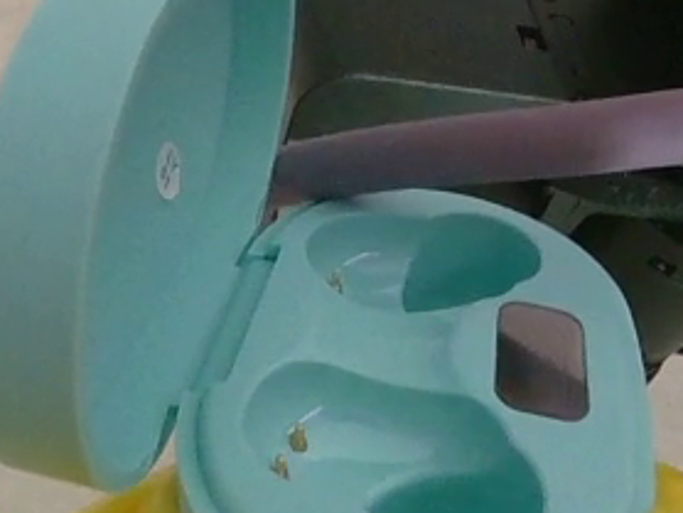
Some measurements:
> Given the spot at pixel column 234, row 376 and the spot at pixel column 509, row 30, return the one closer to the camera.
The spot at pixel column 234, row 376
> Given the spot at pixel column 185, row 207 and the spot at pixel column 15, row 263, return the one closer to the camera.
The spot at pixel column 15, row 263
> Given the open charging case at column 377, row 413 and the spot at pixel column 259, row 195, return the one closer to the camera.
The open charging case at column 377, row 413
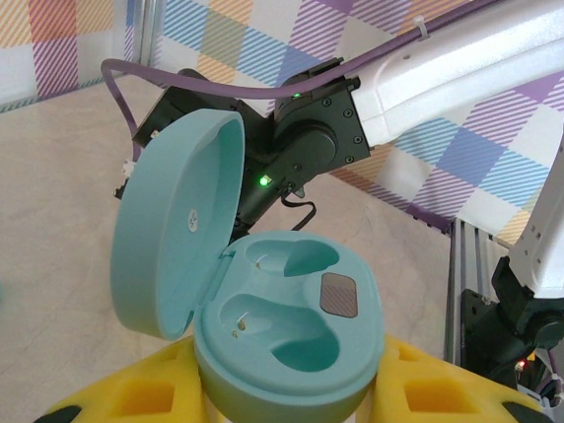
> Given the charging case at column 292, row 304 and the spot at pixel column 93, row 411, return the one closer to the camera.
The spot at pixel column 93, row 411
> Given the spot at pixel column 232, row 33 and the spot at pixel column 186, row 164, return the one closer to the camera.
The spot at pixel column 186, row 164
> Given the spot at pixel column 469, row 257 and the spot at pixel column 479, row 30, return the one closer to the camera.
The spot at pixel column 479, row 30
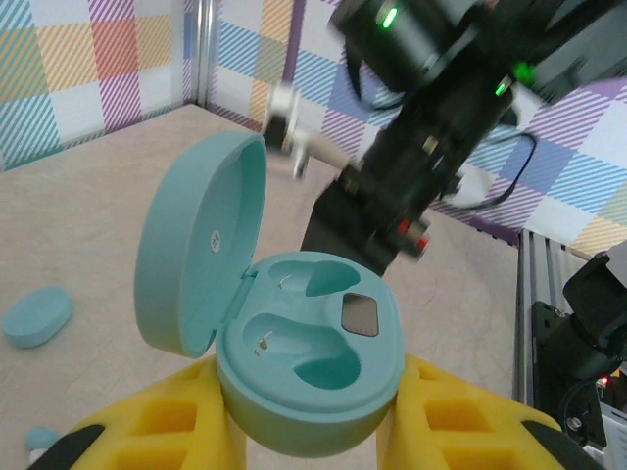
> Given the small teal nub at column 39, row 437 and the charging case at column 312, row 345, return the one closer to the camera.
The charging case
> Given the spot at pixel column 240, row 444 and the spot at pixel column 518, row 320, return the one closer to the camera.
The spot at pixel column 240, row 444
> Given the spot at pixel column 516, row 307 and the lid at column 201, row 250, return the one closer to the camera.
The lid at column 201, row 250
